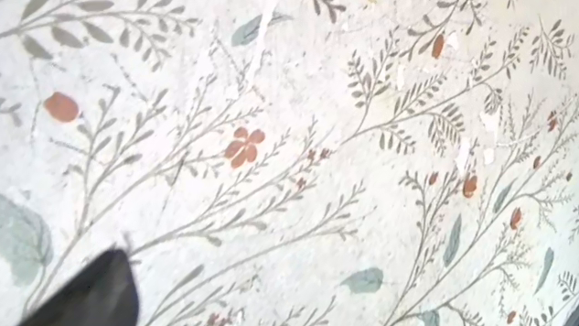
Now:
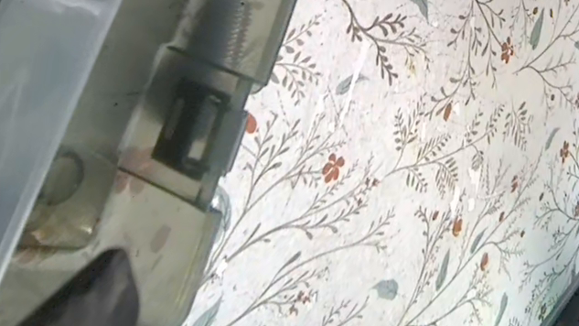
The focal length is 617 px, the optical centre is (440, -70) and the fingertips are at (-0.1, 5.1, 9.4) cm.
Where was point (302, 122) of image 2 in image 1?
[172, 93]
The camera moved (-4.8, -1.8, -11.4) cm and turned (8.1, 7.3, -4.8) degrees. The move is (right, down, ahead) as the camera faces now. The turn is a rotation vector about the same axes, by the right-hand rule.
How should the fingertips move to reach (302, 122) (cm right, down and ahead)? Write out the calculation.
In image 1: (172, 93)
Lens distortion: small
With the camera's turn undone = (172, 93) rotated by (-8.1, -7.3, 4.8) degrees = (37, 176)
Parallax in x = 37 − 302 = -265 px
Pixels from centre = 37 − 440 = -403 px
Depth = (focal length × move right − pixels from centre × move ahead) ÷ parallax = (617 × (-4.8) − (-403) × (-11.4)) ÷ (-265) = (-2961.6 − 4594.2) ÷ (-265) = -7555.8 ÷ (-265) = 28.5 cm
Right of the camera ≈ -6.4 cm
Down from the camera ≈ 8.3 cm
Offset = (right, down, depth) − fingertips = (-6.4, 8.3, 28.5) − (-0.1, 5.1, 9.4) = (-6.3, 3.2, 19.1) cm
Between the fingers? no
